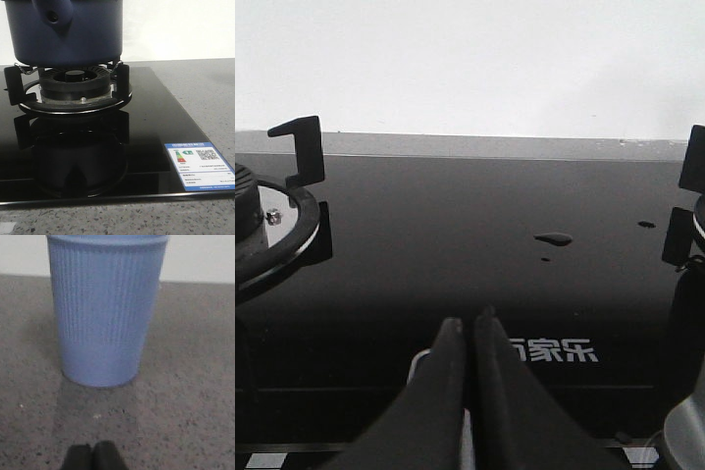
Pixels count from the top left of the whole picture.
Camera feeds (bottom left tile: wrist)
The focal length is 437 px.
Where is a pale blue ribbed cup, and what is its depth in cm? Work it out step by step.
Location: (105, 304)
Opposite edges: (53, 304), (153, 304)
Size in the image = 153 - 53 = 100 px
Real size ~ 6.7 cm
Distance from the camera = focal length * real size / size in the image = 437 * 6.7 / 100 = 29.3 cm
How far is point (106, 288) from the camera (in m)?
0.264
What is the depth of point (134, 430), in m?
0.265
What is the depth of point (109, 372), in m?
0.301
